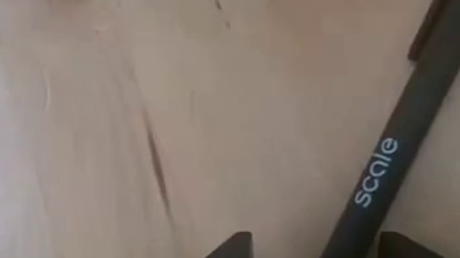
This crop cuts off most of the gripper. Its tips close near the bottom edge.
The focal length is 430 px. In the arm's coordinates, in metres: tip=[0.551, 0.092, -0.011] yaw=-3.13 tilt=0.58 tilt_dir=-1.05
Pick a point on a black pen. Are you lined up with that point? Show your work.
Black pen: pixel (385, 166)
Going straight down, the gripper lands at: (321, 255)
Gap right in the image ≈ 0.017 m
Gap up in the image ≈ 0.021 m
Image right, in the arm's axes = (cos(yaw), sin(yaw)) = (cos(-3.13), sin(-3.13)) = (-1.000, -0.012)
Image up, in the arm's axes = (-sin(yaw), cos(yaw)) = (0.012, -1.000)
Move = gap right × image right + gap up × image up = 0.017 × (-1.000, -0.012) + 0.021 × (0.012, -1.000) = (-0.017, -0.021) m
Goal = tip + move = (0.551, 0.092) + (-0.017, -0.021) = (0.534, 0.071) m
Distance to move = √((-0.017)² + (-0.021)²) = 0.027 m
Lined up (within 0.02 m)? 0.027 ≥ 0.02, so no
